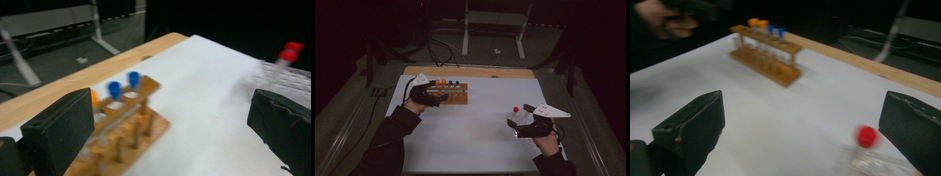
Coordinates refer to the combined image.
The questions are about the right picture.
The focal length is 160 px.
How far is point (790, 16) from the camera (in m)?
1.645
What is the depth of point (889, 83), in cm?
39.5
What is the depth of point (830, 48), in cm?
57.6
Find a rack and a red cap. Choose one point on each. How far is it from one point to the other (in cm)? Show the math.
Rack: pixel (766, 55), depth ≈ 39.5 cm
Red cap: pixel (865, 136), depth ≈ 15.2 cm
Gap in the image plane ≈ 17.8 cm
Depth gap = 39.5 - 15.2 = 24.3 cm
Total distance = sqrt(gap in the image plane^2 + depth gap^2) = sqrt(17.8^2 + 24.3^2) = 30.1 cm
